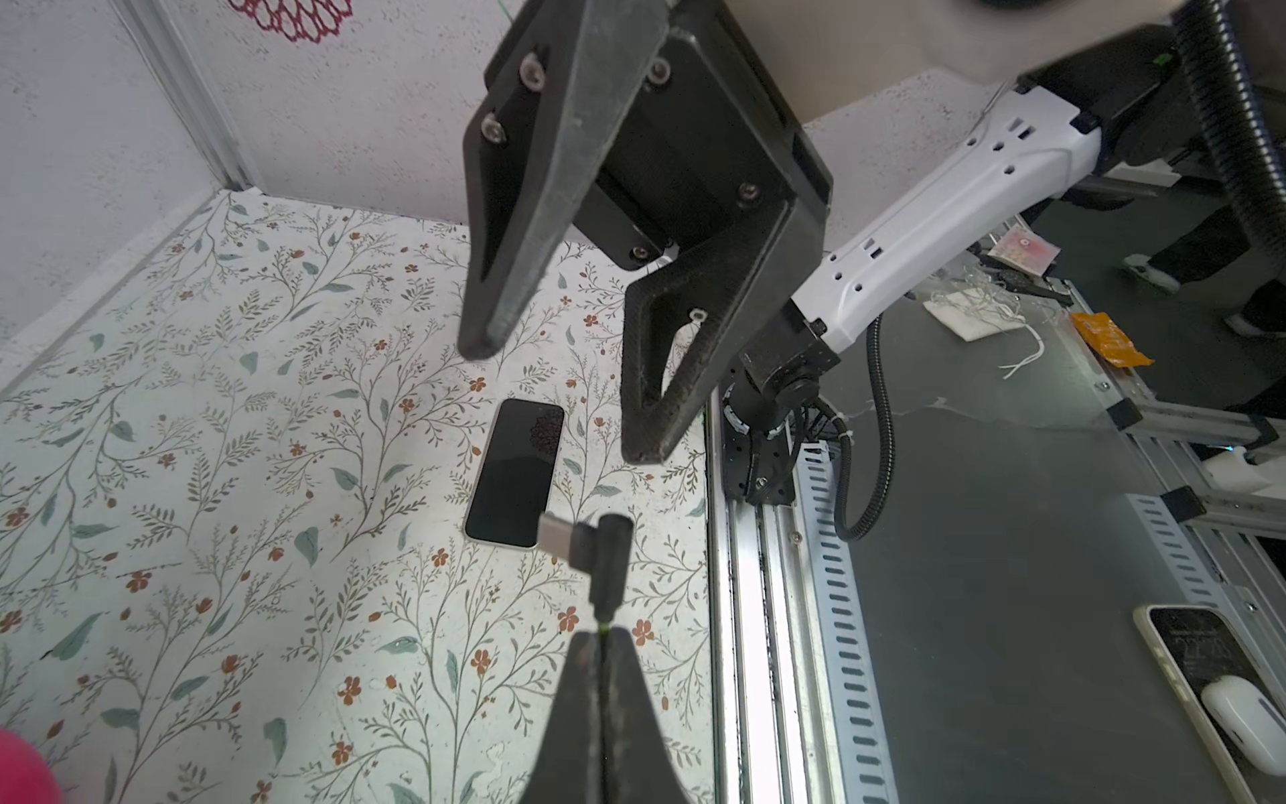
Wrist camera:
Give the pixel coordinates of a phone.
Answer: (514,473)
